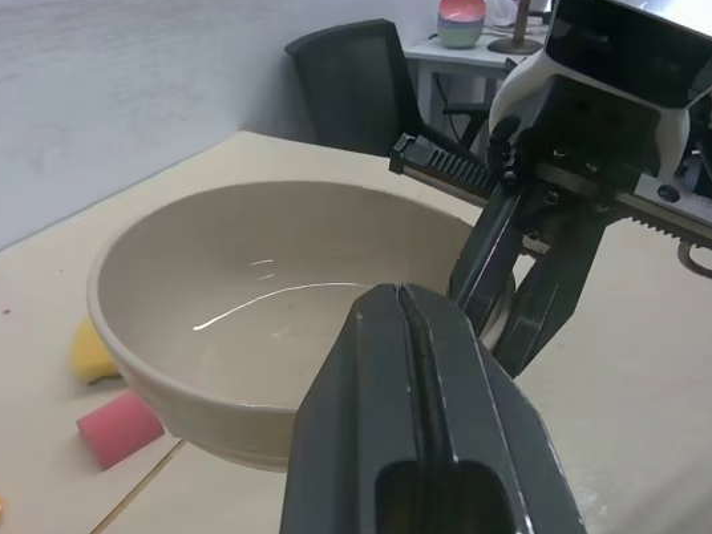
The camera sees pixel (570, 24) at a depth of 5 in.
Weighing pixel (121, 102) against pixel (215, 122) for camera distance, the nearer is pixel (121, 102).
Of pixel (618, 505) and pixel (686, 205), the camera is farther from pixel (618, 505).
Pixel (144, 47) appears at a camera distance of 29 in.
